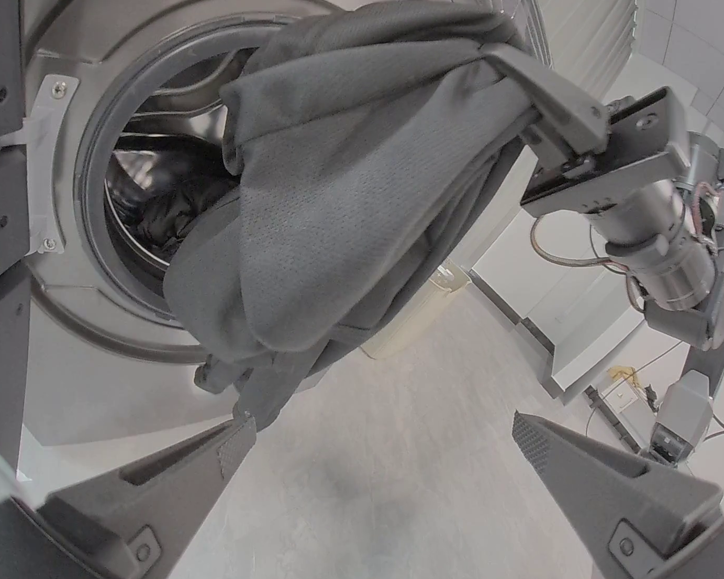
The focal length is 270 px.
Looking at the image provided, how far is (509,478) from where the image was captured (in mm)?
767

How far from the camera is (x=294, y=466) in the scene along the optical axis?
503mm

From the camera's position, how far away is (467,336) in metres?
1.485

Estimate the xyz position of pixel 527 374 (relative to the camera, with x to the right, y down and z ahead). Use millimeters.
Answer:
(1083, 571, 1569)

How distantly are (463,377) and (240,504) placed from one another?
99.3 centimetres

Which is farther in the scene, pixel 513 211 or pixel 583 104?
pixel 513 211

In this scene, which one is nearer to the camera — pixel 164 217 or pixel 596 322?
pixel 164 217

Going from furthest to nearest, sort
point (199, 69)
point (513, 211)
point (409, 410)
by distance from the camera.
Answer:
point (513, 211) → point (409, 410) → point (199, 69)

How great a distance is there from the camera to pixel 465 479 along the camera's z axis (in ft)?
2.253

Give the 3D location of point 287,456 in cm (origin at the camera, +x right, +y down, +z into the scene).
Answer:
(-15.9, 35.2, 51.4)

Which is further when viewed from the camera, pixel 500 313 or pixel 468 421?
pixel 500 313

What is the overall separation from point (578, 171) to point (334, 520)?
0.645 metres

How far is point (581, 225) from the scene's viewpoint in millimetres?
1829

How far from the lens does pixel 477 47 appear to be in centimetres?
9.3

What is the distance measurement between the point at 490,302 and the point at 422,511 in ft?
6.803

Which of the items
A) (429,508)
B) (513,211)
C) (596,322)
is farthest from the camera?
(513,211)

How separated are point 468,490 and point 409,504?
0.769 feet

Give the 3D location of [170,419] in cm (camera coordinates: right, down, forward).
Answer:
(-33.2, 22.5, 39.1)

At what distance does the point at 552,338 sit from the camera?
2.144 m

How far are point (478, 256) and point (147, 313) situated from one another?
96.99 inches

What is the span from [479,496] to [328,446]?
50.0 centimetres

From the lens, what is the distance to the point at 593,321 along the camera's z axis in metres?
1.698

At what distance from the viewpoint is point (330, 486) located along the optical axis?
50.5 centimetres
